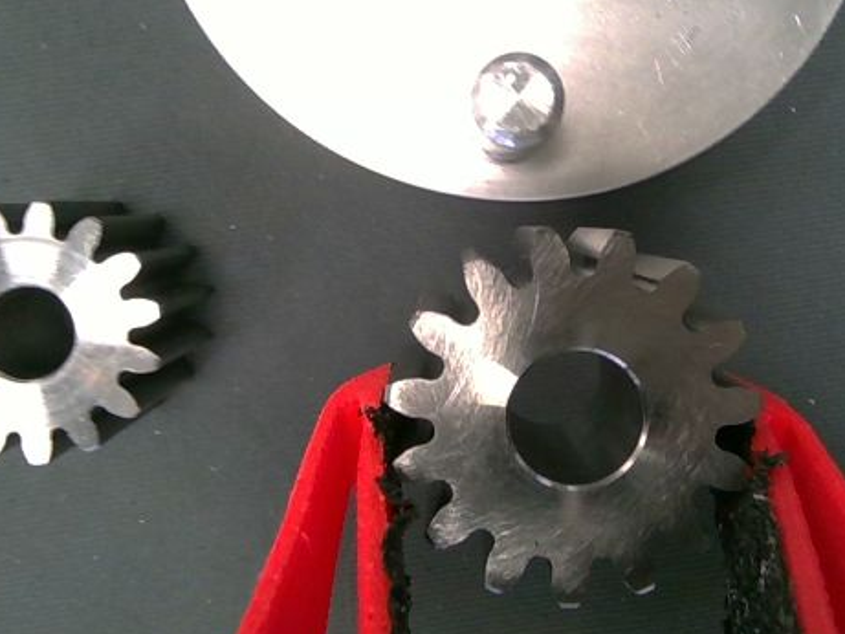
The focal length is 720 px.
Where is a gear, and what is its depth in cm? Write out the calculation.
Location: (618, 308)
Endpoints: (454, 545), (691, 268)
Size in the image = sqrt((691 - 454)^2 + (545 - 268)^2) = 365 px
Physical size ≈ 4.1 cm
Distance = focal length * physical size / size in the image = 720 * 4.1 / 365 = 8.1 cm
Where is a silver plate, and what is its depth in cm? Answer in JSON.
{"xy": [358, 22], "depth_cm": 13.3}
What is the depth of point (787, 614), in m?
0.07
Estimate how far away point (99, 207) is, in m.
0.13
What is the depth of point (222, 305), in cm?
14.3
